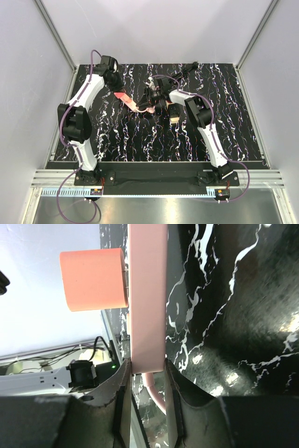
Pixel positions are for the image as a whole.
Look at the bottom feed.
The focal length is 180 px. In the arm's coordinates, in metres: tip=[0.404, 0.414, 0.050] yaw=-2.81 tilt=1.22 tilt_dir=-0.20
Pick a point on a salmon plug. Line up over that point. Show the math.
Salmon plug: at (94, 280)
Spot straight below the gripper: (191, 352)
Gap right in the image ≈ -0.022 m
Gap up in the image ≈ 0.064 m
Image right, in the arm's axes = (cos(yaw), sin(yaw)) = (cos(-2.81), sin(-2.81)) = (-0.946, -0.326)
Image up, in the arm's axes = (-sin(yaw), cos(yaw)) = (0.326, -0.946)
Move = gap right · image right + gap up · image up = -0.022 · (-0.946, -0.326) + 0.064 · (0.326, -0.946) = (0.042, -0.053) m
Target = tip + move = (0.404, 0.414) + (0.042, -0.053) = (0.446, 0.361) m
Distance to move = √(0.042² + (-0.053)²) = 0.068 m
Lined up before the move (within 0.02 m)? 0.068 ≥ 0.02, so no
